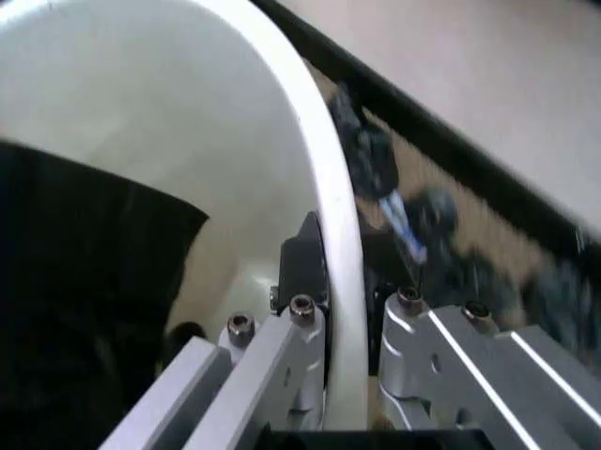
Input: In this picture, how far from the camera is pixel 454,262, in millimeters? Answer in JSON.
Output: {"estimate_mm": 354}
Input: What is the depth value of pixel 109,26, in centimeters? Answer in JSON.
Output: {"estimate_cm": 15.7}
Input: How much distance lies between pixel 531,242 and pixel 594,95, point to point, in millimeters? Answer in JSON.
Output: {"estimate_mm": 146}
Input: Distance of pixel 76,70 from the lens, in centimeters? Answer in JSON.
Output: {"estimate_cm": 17.0}
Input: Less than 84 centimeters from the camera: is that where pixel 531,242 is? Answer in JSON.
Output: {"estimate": true}
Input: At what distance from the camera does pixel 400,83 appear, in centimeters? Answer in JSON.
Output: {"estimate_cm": 37.2}
